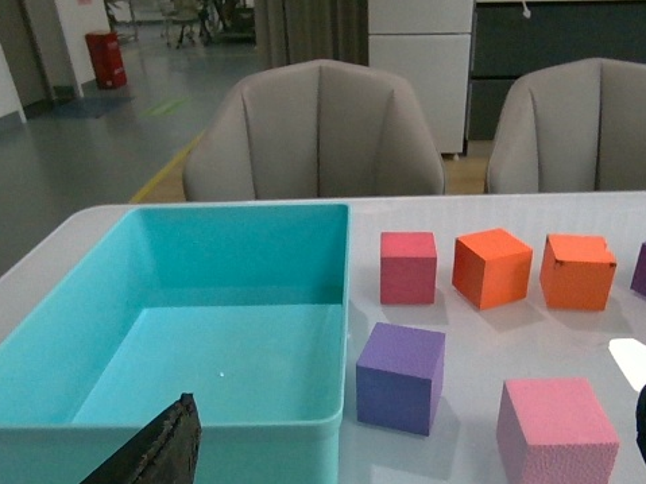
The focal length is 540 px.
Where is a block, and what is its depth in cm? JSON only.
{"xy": [557, 437], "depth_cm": 33.9}
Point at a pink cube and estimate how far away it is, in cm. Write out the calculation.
Position in the image: (410, 259)
Endpoints: (408, 232), (408, 304)
Span in pixels = 304 − 232 = 72 px
Physical span ≈ 7.8 cm
Distance = focal length × physical span ÷ span in pixels = 540 × 7.8 ÷ 72 = 58.5 cm
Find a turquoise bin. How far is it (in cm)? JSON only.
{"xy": [217, 304], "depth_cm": 59.7}
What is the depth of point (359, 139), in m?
1.013
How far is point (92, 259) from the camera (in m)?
0.489
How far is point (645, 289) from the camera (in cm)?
58.2
